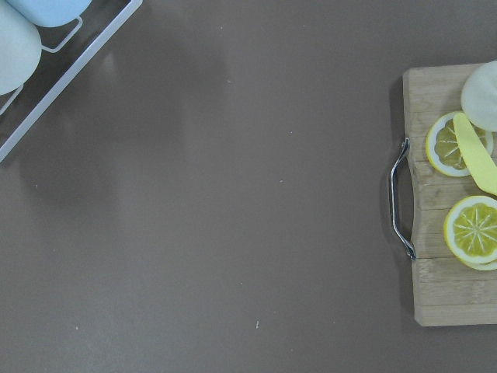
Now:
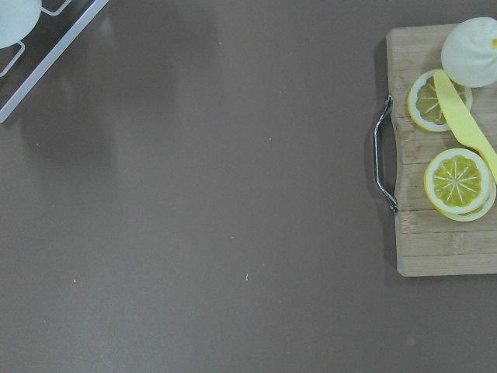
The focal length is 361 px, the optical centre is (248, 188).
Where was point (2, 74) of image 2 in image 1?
[1, 112]
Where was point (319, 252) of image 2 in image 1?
[333, 299]
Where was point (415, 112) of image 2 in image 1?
[433, 156]
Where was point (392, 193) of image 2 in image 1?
[409, 239]
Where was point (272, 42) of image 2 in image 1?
[283, 80]
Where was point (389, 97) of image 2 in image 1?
[406, 139]
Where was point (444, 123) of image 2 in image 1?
[464, 167]
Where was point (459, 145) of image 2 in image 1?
[479, 191]
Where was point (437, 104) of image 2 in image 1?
[457, 148]
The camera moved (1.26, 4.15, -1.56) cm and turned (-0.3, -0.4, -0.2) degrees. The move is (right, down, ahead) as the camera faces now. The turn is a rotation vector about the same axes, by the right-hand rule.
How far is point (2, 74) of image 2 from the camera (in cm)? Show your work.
Same point in image 1: (1, 112)
Lens distortion: small
With the camera's turn undone = (1, 112) rotated by (0.3, 0.4, 0.2) degrees = (5, 110)
Parallax in y = 110 - 74 = 36 px
Pixels from centre = 110 - 188 = -78 px
Depth = (focal length · move down - pixels from centre · move ahead) / parallax = (361 · 4.15 - (-78) · (-1.56)) / 36 = (1498.15 - 121.68) / 36 = 1376.47 / 36 = 38.2 cm
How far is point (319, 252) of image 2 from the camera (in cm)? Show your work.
Same point in image 1: (333, 299)
Lens distortion: small
With the camera's turn undone = (333, 299) rotated by (0.3, 0.4, 0.2) degrees = (335, 297)
Parallax in y = 297 - 252 = 45 px
Pixels from centre = 297 - 188 = 109 px
Depth = (focal length · move down - pixels from centre · move ahead) / parallax = (361 · 4.15 - 109 · (-1.56)) / 45 = (1498.15 - (-170.04)) / 45 = 1668.19 / 45 = 37.1 cm
